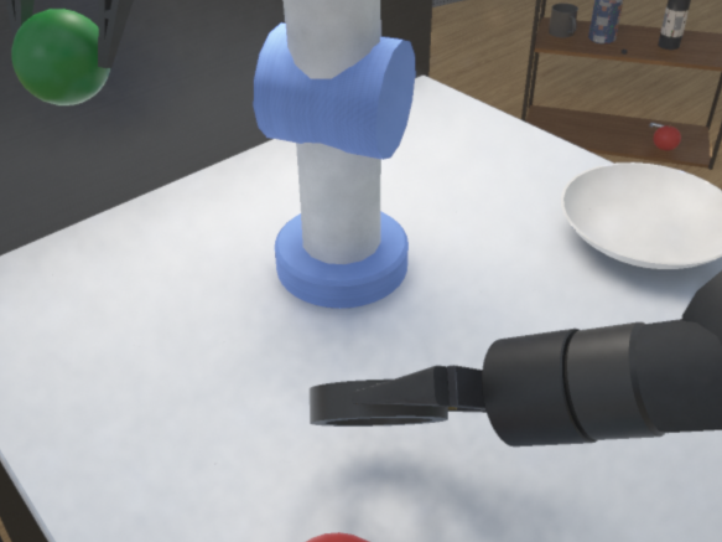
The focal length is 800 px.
depth of the ball at pixel x=58, y=57: 0.335 m.
nearest to cam (the surface at x=343, y=238|the bowl at pixel x=652, y=215): The surface at x=343, y=238.
the surface at x=343, y=238 ↔ the surface at x=415, y=396 distance: 0.297 m.
distance from camera to the surface at x=652, y=185: 0.889 m.
